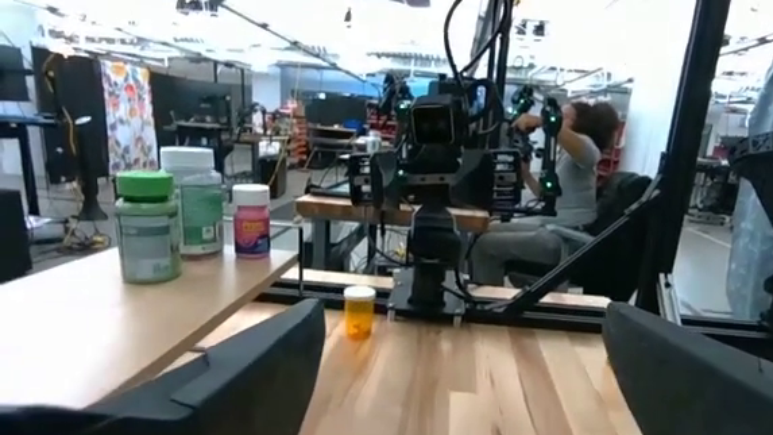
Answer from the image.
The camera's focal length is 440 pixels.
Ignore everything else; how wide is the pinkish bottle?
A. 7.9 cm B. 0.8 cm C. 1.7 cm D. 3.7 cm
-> D
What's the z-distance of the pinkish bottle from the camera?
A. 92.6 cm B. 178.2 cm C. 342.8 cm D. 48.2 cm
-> D
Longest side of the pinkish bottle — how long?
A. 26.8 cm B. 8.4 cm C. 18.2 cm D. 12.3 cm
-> B
